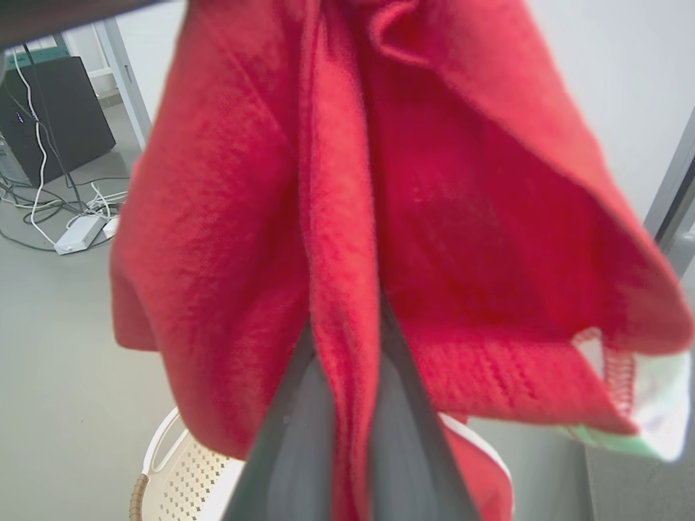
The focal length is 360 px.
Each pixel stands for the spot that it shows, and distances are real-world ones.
Question: Tell me the distance between the spot at <41, 216> and the spot at <90, 172>. Roughly is fine.
Answer: They're about 44 cm apart.

Question: what is distance of the spot at <125, 81> to the camera
Roughly is fine.
Answer: I'd say 72 cm.

Question: How far into the scene is the spot at <41, 216>, counting from the camera? Roughly is fine.
Answer: Roughly 130 cm.

Question: Give me the range from the camera to the spot at <50, 454>. Roughly is fine.
Answer: Roughly 59 cm.

Question: Can you tell how far the spot at <85, 161> is from the camera? Roughly is fine.
Answer: 175 cm, roughly.

Question: The spot at <90, 172> or the spot at <65, 310>, which one's closer?
Answer: The spot at <65, 310> is closer to the camera.

Question: In this image, is the spot at <146, 94> over 30 cm away from the camera? Return a boolean.
Answer: true

Question: I'd like to know the distance between the spot at <85, 161> and the spot at <146, 94>. Roughly is fine.
Answer: The distance is about 138 cm.

